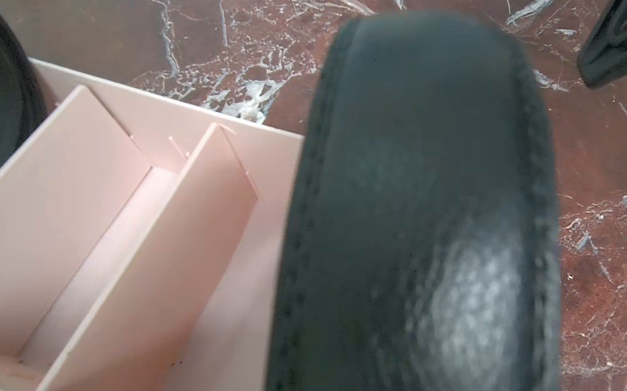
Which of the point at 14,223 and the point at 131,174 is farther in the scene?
the point at 131,174

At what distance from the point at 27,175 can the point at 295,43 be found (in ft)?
0.61

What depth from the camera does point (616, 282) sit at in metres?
0.18

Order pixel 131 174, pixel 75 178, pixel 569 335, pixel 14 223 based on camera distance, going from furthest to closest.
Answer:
pixel 131 174, pixel 75 178, pixel 14 223, pixel 569 335

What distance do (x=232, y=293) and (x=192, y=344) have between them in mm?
29

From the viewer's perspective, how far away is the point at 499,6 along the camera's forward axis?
0.988ft

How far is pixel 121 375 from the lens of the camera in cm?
17.3

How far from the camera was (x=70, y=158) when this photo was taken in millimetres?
215

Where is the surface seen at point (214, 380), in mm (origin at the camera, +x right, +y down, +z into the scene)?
(-45, 84, 199)

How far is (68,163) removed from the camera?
0.21 meters

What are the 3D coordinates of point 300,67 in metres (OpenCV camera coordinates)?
(-0.006, -0.087, 0.297)

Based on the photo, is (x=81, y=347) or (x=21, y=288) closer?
(x=81, y=347)

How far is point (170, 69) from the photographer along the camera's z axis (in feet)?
1.03

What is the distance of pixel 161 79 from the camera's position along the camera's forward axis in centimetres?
30.9

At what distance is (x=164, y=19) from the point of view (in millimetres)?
343

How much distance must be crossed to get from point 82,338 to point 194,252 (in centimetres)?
5.7

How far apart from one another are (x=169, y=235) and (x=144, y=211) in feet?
0.29

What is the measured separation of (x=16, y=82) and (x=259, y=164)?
0.12 m

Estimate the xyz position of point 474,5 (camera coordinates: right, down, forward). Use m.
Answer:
(0.132, -0.144, 0.306)

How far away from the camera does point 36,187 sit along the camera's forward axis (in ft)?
0.67

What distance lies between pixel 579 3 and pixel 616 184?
0.17 metres

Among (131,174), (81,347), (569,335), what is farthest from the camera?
(131,174)

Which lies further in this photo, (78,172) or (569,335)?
(78,172)
